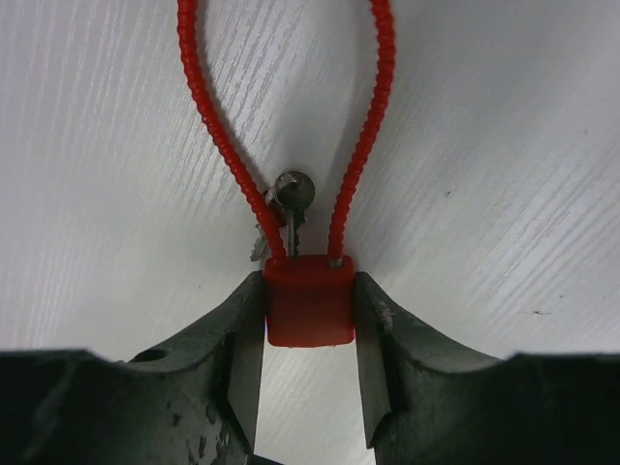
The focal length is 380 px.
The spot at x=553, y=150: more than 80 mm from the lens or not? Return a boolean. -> true
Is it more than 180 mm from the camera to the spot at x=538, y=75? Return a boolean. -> false
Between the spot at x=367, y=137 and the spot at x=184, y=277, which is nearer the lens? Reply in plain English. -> Of the spot at x=184, y=277 and the spot at x=367, y=137, the one in front from the camera's view is the spot at x=367, y=137.
